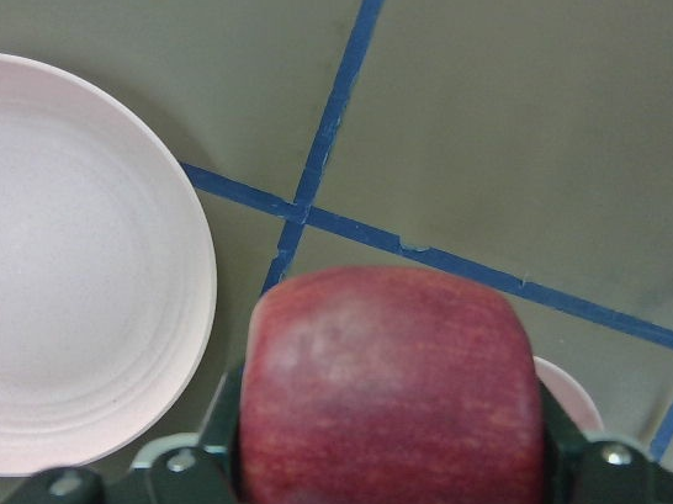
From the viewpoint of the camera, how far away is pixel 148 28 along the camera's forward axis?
0.274 m

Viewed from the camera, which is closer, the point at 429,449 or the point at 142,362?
the point at 429,449

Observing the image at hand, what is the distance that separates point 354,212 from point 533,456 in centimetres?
19.2

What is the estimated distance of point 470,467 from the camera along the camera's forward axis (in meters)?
0.115

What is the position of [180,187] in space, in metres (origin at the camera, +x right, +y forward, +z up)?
(-0.071, 0.262, 0.029)

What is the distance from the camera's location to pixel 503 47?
287 mm

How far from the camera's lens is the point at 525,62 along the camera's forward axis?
0.290 meters

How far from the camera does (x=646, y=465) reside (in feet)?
0.335

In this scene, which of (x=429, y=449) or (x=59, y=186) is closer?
(x=429, y=449)

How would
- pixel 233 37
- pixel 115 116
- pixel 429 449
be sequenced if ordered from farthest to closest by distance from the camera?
pixel 233 37
pixel 115 116
pixel 429 449

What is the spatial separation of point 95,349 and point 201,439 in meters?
0.200

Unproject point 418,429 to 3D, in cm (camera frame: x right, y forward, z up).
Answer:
(1.7, 11.7, -3.6)

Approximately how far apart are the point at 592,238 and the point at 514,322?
0.197 m

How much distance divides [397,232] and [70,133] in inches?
6.52

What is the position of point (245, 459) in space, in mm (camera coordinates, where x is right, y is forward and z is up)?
(-19, 120, -44)

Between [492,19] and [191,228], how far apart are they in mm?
178

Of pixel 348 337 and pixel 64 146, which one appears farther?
pixel 64 146

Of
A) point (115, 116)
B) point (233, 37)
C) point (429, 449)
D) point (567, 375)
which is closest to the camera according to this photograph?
point (429, 449)

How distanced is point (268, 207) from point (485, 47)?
13.4 cm

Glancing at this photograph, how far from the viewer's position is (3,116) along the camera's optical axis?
268 mm

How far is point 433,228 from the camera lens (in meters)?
0.301

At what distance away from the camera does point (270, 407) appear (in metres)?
0.120

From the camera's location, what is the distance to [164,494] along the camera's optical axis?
0.096 meters
